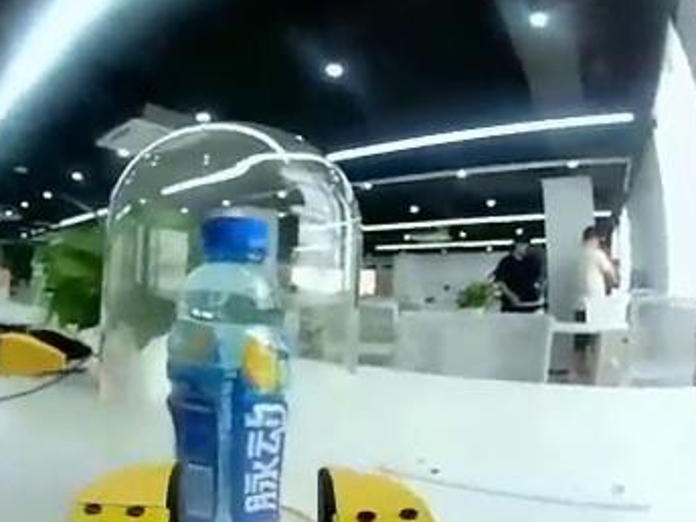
How much distance separates the camera from point (401, 415)?
[A] 1.26 m
[B] 0.66 m
Answer:
[B]
How much distance separates the camera from point (403, 255)?
[A] 0.80 m
[B] 2.93 m
[C] 5.61 m
[D] 1.53 m
Answer:
[C]
How much distance separates the camera from point (43, 57)?
[A] 2.37 m
[B] 1.33 m
[C] 0.75 m
Answer:
[A]
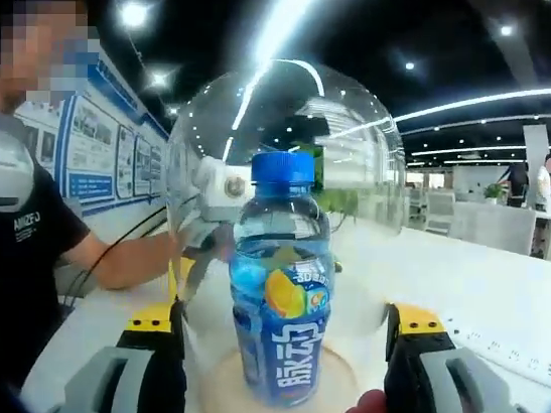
How much distance separates the camera from point (242, 384)?
[A] 0.10 m
[B] 0.15 m
Answer:
[B]
How much distance separates the camera from point (111, 148)?
[A] 0.63 m
[B] 1.17 m
[C] 4.07 m
[D] 2.18 m
Answer:
[D]
How much distance separates the camera from point (360, 75)?
[A] 2.64 m
[B] 5.10 m
Answer:
[A]
